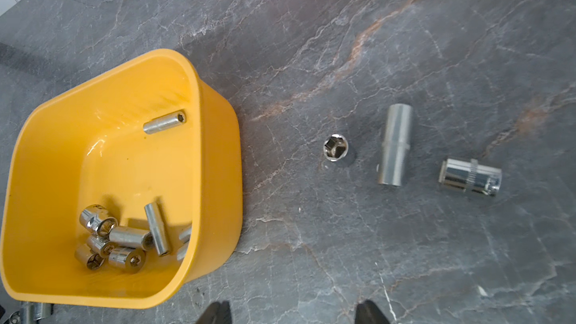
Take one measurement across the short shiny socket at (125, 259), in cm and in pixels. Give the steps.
Actual size ≈ 3.5 cm
Edges: (107, 258), (145, 261)
Apparent size = sqrt((145 - 107)^2 + (261 - 258)^2) = 38 px
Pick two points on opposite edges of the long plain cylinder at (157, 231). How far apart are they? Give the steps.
Actual size ≈ 4.7 cm
Edges: (150, 203), (164, 254)
Apparent size = sqrt((164 - 150)^2 + (254 - 203)^2) = 53 px
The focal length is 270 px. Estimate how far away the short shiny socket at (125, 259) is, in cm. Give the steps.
Depth = focal length * actual size / apparent size = 270 * 3.5 / 38 = 24.9 cm
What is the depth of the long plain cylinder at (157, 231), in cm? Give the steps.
Depth = focal length * actual size / apparent size = 270 * 4.7 / 53 = 23.9 cm
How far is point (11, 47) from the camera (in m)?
0.48
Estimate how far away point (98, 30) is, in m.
0.36
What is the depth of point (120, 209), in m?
0.28
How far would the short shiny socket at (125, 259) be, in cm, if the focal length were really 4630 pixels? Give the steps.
Depth = focal length * actual size / apparent size = 4630 * 3.5 / 38 = 426.4 cm
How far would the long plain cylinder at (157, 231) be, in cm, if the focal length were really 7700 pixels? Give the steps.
Depth = focal length * actual size / apparent size = 7700 * 4.7 / 53 = 682.8 cm
